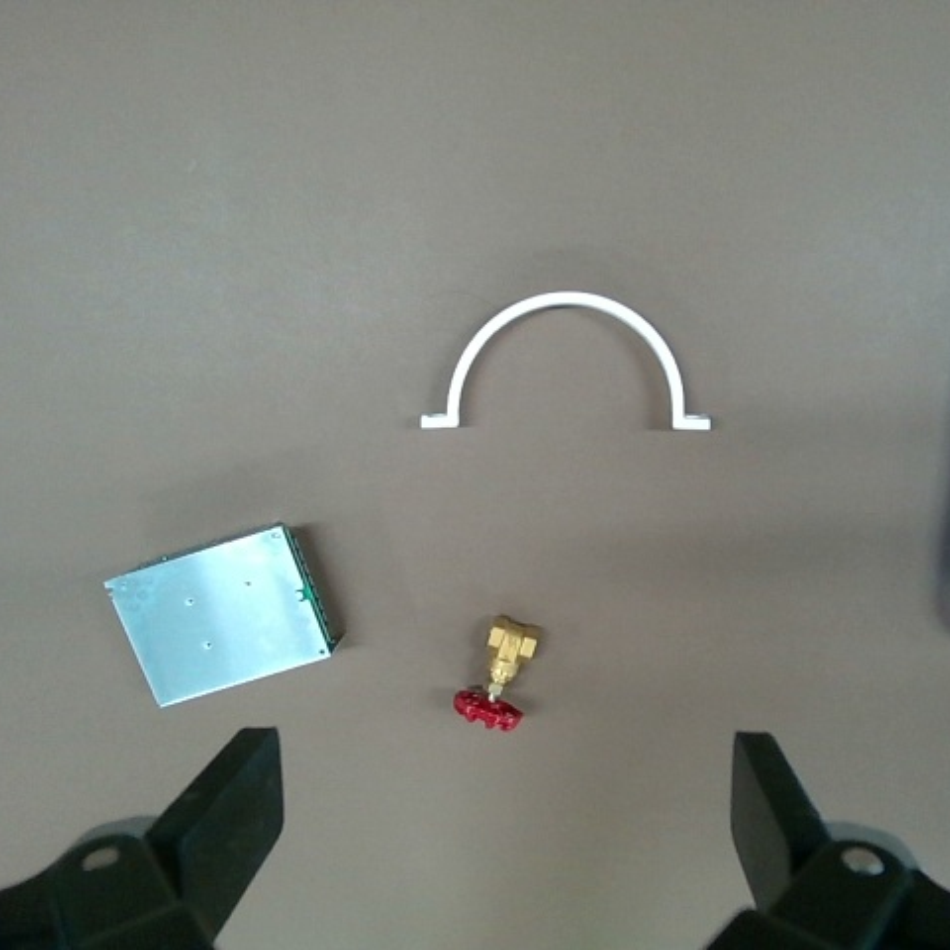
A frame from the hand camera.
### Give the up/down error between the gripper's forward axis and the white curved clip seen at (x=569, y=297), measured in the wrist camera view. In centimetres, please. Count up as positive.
+15.4

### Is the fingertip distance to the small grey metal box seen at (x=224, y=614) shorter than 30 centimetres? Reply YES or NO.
NO

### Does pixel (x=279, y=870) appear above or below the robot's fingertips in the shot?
below

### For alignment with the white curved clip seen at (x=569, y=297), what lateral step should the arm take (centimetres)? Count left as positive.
-1.9

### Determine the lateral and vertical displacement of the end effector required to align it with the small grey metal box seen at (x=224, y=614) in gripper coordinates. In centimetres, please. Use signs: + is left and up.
(+21.7, -6.0)

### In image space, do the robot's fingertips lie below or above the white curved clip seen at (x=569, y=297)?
below

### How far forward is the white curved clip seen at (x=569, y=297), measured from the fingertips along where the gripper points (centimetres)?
35.9

